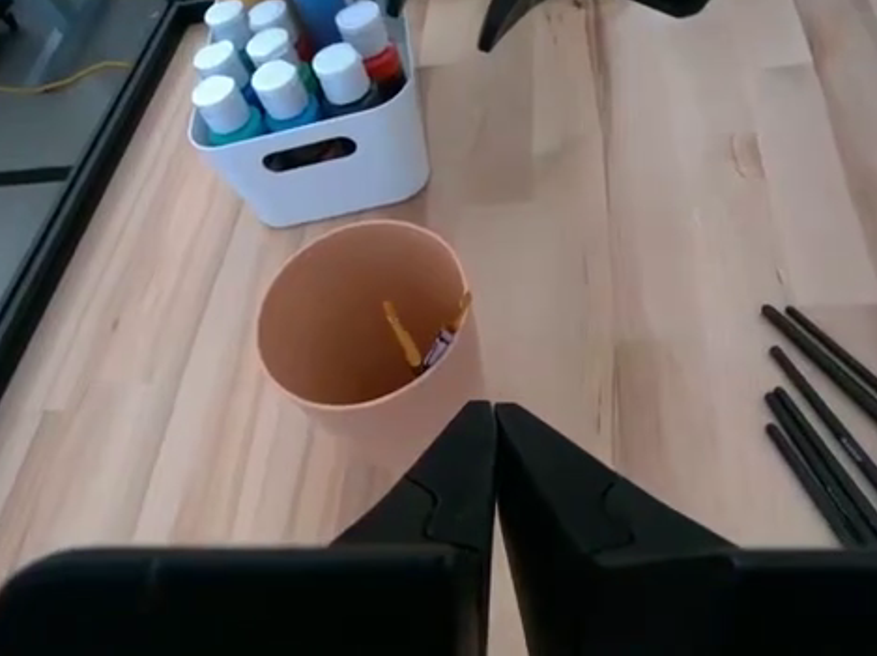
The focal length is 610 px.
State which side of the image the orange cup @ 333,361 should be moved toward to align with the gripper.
right

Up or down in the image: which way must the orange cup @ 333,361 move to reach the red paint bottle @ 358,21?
up

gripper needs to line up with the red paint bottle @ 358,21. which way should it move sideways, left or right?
left

